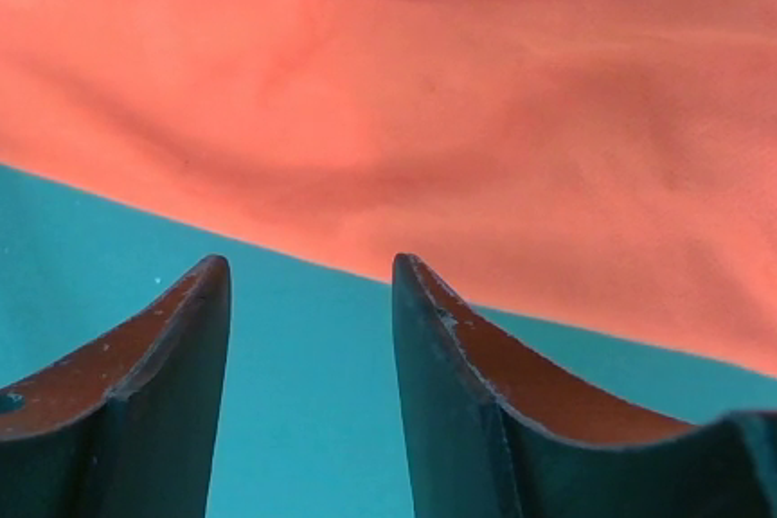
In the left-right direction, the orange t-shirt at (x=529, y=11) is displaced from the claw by 61 mm right.
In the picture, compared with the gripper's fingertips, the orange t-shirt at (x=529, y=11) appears higher.
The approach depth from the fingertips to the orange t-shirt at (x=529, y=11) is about 81 mm.
